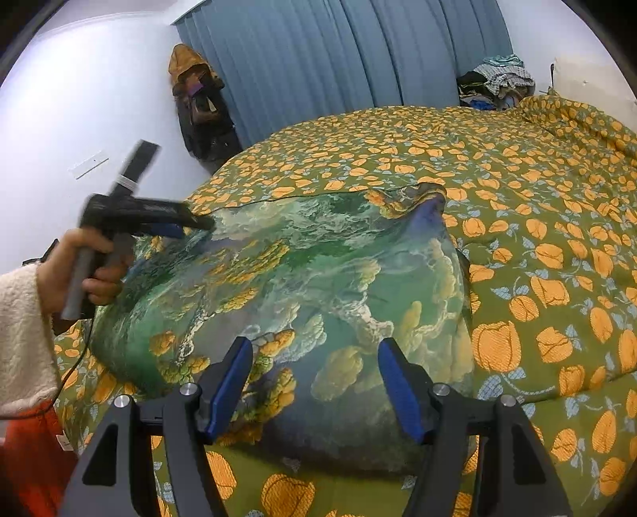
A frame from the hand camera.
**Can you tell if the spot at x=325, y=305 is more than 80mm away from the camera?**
Yes.

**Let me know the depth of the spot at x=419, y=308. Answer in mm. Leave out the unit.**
135

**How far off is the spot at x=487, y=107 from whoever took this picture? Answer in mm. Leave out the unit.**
1316

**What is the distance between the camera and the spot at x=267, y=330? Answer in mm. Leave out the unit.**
150

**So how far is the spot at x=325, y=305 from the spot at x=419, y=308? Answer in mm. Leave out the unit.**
58

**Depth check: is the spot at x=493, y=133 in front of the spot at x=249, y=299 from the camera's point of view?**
No.

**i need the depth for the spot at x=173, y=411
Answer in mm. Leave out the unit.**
60

